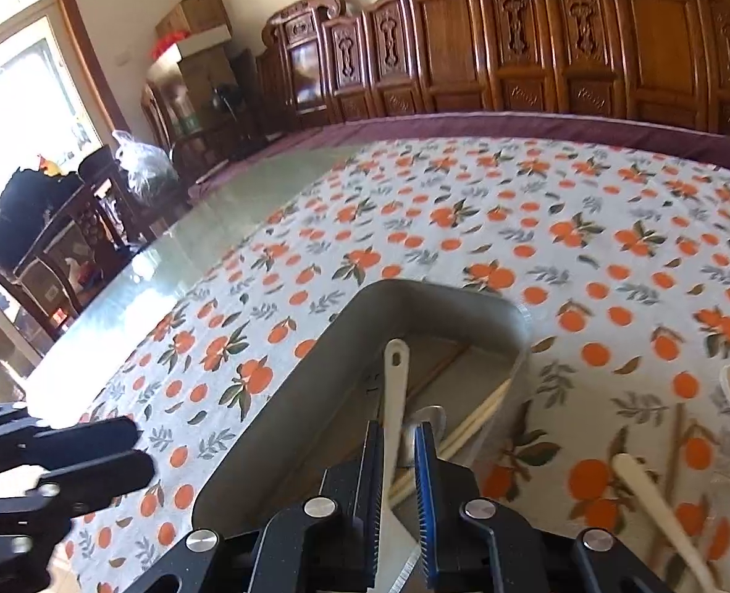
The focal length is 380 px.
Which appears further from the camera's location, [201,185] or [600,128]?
[201,185]

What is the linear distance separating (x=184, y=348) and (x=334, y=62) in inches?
58.26

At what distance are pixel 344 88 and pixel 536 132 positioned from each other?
35.97 inches

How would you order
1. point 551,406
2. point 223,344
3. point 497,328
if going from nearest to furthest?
1. point 551,406
2. point 497,328
3. point 223,344

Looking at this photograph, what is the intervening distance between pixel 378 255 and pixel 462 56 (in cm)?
109.6

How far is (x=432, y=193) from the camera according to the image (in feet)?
1.558

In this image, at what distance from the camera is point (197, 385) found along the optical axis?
1.097 feet

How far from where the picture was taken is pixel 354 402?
0.853 ft

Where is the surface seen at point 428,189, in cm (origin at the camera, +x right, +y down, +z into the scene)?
(8.2, -14.2, 48.4)

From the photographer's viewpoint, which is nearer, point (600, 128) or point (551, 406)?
point (551, 406)

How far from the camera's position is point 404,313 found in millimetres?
277

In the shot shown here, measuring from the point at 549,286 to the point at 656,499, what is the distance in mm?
190

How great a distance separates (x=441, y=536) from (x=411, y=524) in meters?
0.136

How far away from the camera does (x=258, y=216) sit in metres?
0.613

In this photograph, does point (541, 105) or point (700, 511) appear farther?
point (541, 105)

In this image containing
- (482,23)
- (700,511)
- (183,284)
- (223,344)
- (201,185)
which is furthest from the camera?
(201,185)

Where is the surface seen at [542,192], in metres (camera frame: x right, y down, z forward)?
(0.206, -0.128, 0.405)

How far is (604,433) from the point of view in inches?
7.12

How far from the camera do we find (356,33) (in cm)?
128.6

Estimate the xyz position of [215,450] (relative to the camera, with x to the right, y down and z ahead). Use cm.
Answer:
(-12.1, 11.7, 26.6)

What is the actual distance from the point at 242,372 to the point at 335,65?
1.529 metres

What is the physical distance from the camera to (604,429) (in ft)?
0.599

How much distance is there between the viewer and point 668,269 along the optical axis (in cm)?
25.5
